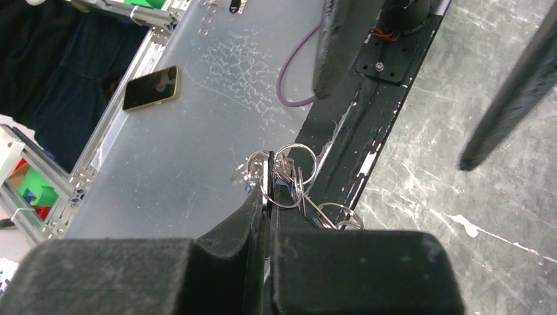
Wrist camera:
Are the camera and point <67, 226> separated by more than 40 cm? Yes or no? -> Yes.
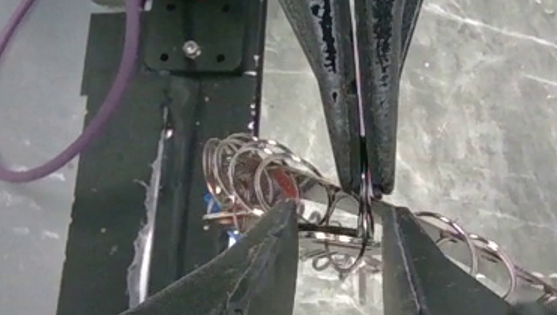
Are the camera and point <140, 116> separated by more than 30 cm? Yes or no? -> Yes.
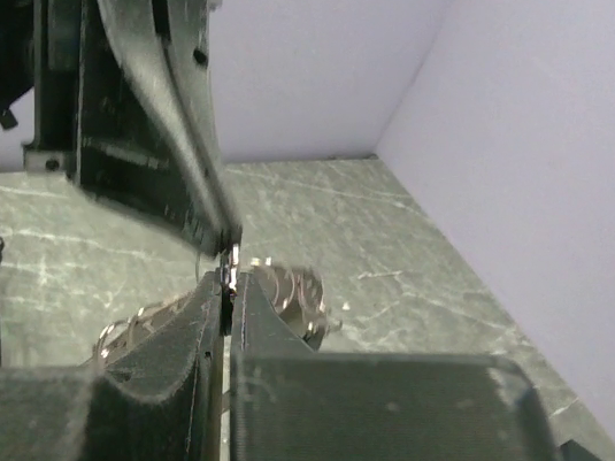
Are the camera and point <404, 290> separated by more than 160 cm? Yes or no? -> No.
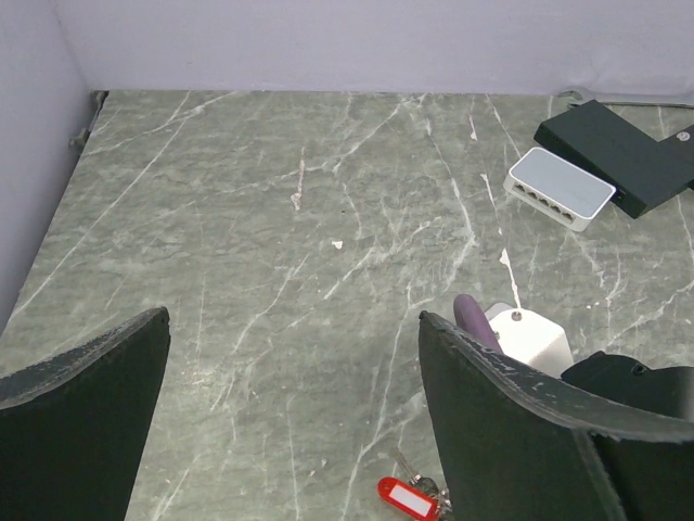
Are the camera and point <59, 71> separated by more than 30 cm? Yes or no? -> Yes.
